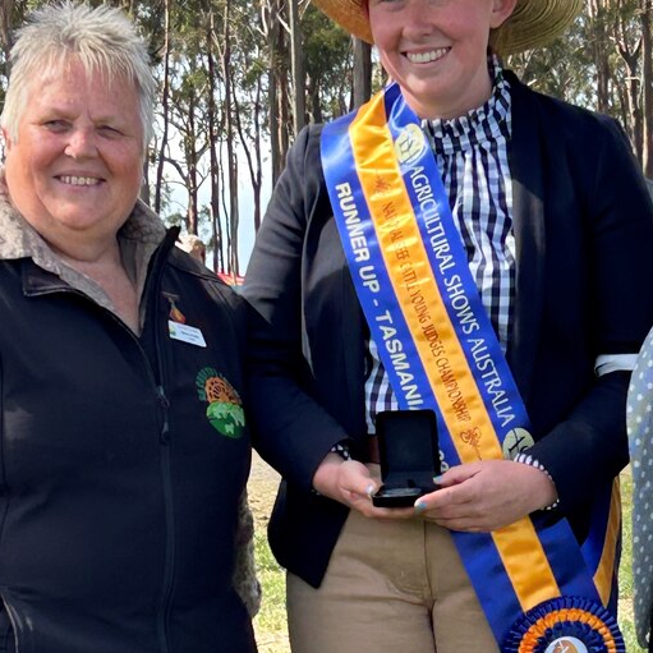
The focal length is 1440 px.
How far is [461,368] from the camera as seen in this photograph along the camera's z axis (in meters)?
2.49

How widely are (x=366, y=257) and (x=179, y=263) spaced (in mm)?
339

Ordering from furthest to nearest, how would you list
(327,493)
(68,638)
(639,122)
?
(639,122) > (327,493) > (68,638)

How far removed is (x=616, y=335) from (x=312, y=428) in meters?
0.55

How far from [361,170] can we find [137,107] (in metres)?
0.48

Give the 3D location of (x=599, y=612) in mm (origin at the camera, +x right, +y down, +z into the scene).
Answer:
(482, 505, 2525)

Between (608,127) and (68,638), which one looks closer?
(68,638)

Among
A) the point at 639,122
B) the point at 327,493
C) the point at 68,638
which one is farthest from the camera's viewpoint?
the point at 639,122

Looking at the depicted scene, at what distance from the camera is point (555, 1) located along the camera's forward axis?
2.76 m

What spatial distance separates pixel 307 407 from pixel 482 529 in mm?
366

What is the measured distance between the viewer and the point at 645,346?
229cm

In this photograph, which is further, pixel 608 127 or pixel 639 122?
pixel 639 122

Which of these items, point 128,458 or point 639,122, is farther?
point 639,122

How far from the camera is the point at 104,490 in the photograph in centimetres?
214

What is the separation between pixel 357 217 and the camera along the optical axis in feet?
8.60

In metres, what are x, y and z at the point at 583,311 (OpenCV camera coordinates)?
(0.45, -0.03, 2.52)

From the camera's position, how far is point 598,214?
2522 mm

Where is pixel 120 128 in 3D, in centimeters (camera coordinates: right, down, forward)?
(-32, -31, 230)

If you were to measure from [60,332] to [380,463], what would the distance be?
598 mm

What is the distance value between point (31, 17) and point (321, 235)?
25.6 inches

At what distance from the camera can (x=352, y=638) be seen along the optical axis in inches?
97.9

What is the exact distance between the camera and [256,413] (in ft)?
8.29

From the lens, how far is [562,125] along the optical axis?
8.48 feet
